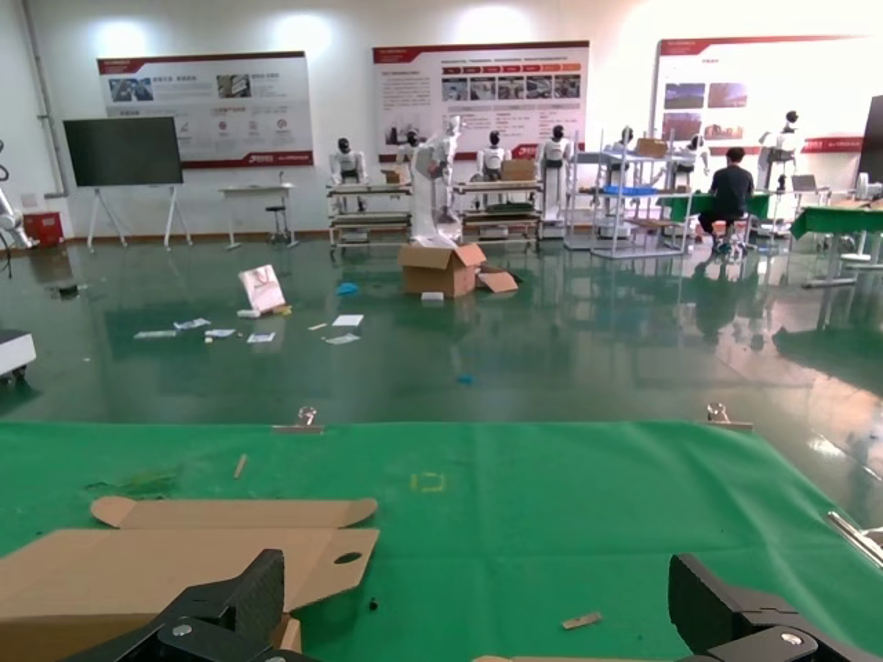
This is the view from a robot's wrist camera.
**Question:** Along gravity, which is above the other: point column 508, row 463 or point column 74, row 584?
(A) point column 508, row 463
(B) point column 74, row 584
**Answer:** (B) point column 74, row 584

